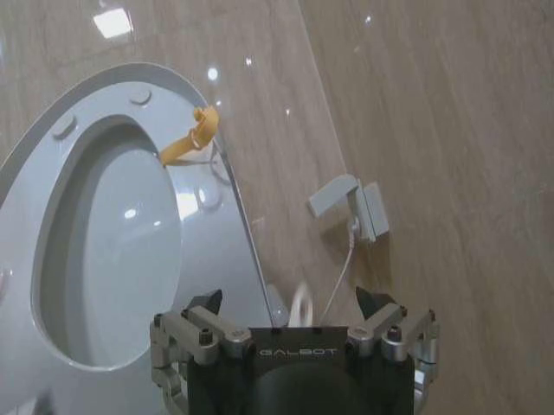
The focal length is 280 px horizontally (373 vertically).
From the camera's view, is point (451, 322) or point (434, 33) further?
point (451, 322)

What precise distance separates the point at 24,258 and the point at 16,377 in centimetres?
12.8

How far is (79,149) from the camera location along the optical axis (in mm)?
472

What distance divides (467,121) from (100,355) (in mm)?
545

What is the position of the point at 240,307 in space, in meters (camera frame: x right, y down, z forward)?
(-0.048, 0.088, 0.352)

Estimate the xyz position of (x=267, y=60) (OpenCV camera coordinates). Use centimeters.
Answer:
(-3.2, -33.6, 81.8)

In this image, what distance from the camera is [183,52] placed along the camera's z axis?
813 millimetres

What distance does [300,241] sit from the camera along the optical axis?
753mm

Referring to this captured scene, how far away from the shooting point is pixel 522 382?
339mm

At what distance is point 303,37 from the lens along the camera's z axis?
0.83 m

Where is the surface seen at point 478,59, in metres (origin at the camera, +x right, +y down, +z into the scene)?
(0.223, -0.130, 0.311)

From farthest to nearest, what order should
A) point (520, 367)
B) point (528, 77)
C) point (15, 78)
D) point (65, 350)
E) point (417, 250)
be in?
point (15, 78) > point (417, 250) > point (65, 350) > point (520, 367) > point (528, 77)

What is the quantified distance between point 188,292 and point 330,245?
1.543 feet

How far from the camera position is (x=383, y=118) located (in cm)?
52.5

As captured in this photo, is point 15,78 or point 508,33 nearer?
point 508,33

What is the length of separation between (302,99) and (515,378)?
0.65 m

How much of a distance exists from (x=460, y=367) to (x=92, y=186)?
0.65 metres

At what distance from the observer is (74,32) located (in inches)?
31.47

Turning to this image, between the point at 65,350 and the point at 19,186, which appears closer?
the point at 65,350

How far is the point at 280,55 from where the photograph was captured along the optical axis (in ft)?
2.69

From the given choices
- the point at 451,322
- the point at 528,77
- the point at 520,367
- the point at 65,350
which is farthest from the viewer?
the point at 451,322

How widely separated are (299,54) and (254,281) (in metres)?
0.63

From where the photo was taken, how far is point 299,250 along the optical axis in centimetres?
74.9
